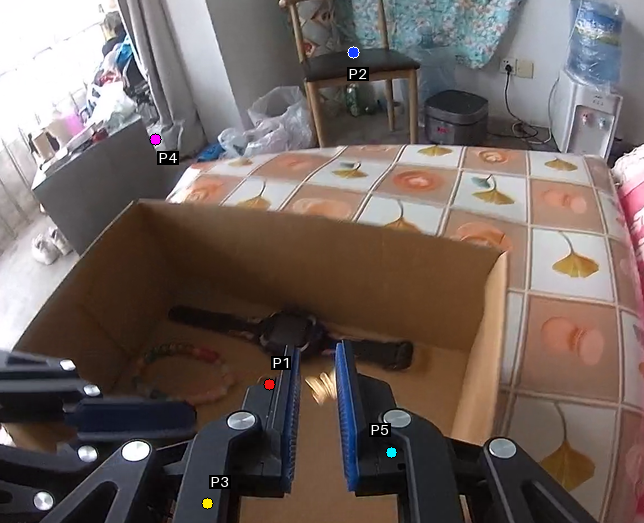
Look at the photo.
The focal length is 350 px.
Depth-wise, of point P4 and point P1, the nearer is point P1.
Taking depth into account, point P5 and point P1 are 0.04 m apart.
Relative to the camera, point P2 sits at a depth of 1.20 m.
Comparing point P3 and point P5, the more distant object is point P5.
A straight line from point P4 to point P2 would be 1.05 m long.
